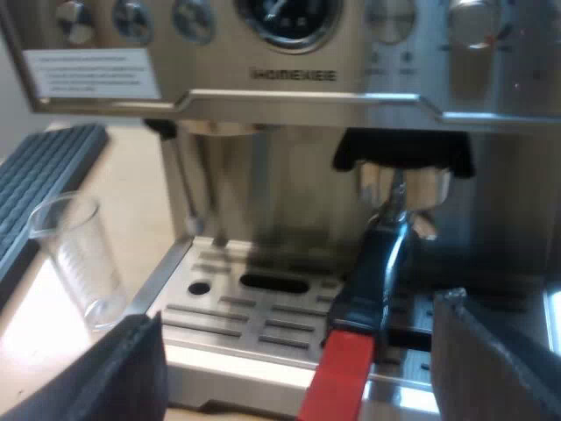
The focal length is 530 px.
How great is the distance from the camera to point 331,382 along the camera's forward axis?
8.48 inches

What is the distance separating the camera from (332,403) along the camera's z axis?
208 millimetres

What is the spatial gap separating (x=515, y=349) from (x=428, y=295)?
31.6 cm

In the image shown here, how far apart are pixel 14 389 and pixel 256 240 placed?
0.734 feet

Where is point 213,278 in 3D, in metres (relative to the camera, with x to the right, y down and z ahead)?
(-0.060, 0.046, 0.428)

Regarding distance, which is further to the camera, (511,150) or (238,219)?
(238,219)

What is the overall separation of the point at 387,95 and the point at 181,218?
0.881 ft

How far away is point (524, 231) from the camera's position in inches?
14.81

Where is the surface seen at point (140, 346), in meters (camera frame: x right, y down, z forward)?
(-0.028, 0.024, 0.103)

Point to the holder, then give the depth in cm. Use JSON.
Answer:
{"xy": [377, 263], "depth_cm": 26.4}

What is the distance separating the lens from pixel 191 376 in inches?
14.46

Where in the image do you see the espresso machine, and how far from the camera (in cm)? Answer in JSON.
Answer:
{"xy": [289, 79], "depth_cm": 24.3}

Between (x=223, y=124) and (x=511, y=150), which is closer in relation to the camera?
(x=223, y=124)

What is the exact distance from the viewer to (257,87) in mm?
250

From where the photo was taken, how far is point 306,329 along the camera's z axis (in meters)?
0.376

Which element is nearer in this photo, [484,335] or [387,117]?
[484,335]

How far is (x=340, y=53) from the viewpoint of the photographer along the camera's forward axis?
0.230m

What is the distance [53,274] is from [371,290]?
40.2cm

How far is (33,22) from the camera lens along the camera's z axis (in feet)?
0.850
